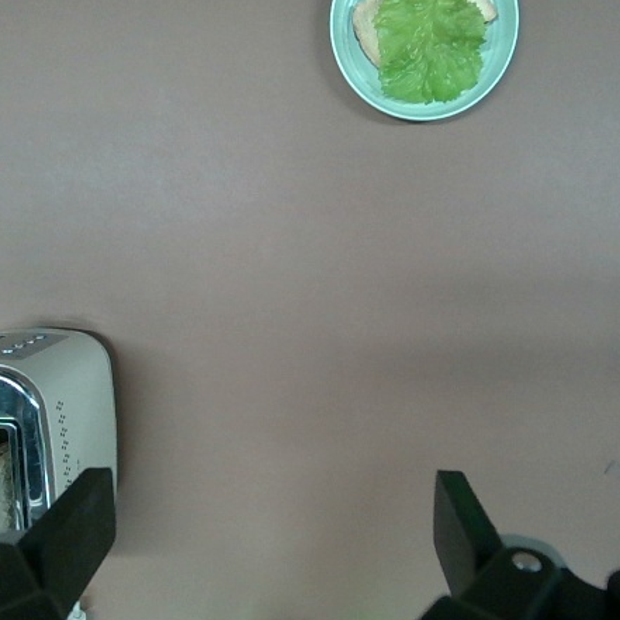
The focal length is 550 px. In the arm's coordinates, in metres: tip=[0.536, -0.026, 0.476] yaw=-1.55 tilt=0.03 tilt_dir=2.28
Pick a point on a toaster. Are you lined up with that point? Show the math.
Toaster: pixel (30, 390)
Going straight down, the gripper lands at: (308, 307)
Error right in the picture ≈ -0.243 m
Error up in the picture ≈ -0.048 m
Picture right, in the arm's axes = (cos(yaw), sin(yaw)) = (cos(-1.55), sin(-1.55)) = (0.021, -1.000)
Picture up, in the arm's axes = (-sin(yaw), cos(yaw)) = (1.000, 0.021)
Move = error right × picture right + error up × picture up = -0.243 × (0.021, -1.000) + (-0.048) × (1.000, 0.021) = (-0.053, 0.242) m
New position = tip + move = (0.536, -0.026) + (-0.053, 0.242) = (0.483, 0.216) m
Distance to move = √((-0.053)² + 0.242²) = 0.248 m
Lined up (within 0.02 m)? 0.248 ≥ 0.02, so no
